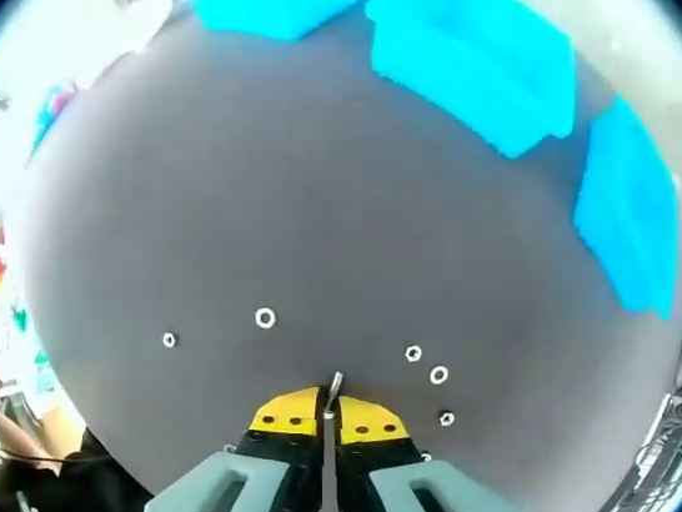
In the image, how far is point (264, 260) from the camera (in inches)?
4.90

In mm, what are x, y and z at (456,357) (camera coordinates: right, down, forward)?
(59, 51, 119)

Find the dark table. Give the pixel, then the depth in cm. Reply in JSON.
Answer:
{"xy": [235, 185], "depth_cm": 12.9}

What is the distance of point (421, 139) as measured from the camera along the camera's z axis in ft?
0.438

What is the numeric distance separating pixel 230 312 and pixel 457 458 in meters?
0.155

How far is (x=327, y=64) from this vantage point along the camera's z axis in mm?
140

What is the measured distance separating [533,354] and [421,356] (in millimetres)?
76

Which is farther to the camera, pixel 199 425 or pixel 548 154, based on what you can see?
pixel 548 154

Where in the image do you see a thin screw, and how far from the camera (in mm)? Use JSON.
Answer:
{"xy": [336, 385], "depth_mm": 116}

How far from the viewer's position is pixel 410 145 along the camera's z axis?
13.3 centimetres

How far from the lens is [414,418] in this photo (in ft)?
0.378

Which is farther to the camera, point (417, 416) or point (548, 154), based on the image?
point (548, 154)

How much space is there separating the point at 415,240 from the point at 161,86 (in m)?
0.218

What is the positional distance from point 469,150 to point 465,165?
0.038 feet

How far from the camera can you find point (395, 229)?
0.127m

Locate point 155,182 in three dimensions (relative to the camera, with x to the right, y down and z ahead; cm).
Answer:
(-11.4, -4.7, 13.0)

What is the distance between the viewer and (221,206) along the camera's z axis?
0.128 meters

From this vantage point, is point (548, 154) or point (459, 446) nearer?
point (459, 446)

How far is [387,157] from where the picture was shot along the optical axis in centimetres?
13.2
